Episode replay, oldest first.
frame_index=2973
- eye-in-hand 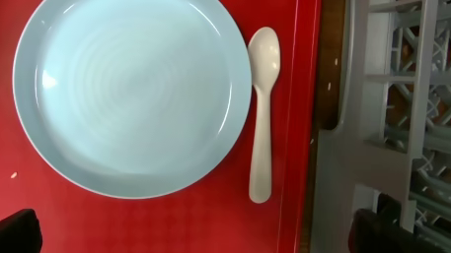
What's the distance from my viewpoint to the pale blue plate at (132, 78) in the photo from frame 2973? 26.1 cm
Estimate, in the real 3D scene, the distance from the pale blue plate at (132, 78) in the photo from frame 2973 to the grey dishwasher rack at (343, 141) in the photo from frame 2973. 18.9 cm
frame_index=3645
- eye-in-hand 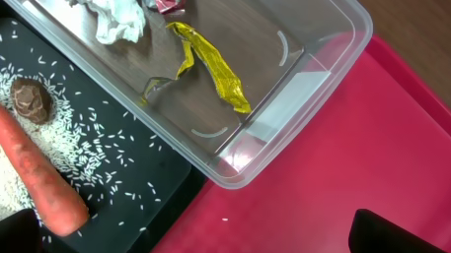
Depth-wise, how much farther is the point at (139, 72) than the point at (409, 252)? 25.2 cm
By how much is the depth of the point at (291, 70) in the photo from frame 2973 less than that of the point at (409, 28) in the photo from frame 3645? 8.9 cm
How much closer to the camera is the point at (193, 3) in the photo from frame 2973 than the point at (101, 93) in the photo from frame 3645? 6.3 cm
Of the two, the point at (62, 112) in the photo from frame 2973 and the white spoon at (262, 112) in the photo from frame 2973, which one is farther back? the white spoon at (262, 112) in the photo from frame 2973
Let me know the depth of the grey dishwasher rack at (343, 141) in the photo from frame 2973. 28.7 cm
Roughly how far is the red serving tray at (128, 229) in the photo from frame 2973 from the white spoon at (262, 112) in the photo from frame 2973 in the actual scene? 15.9 cm
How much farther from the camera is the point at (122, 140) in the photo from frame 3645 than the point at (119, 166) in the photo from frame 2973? 5.5 cm
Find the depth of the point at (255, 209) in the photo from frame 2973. 31.2 cm
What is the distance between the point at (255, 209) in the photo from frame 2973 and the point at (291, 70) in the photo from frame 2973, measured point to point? 13.5 cm
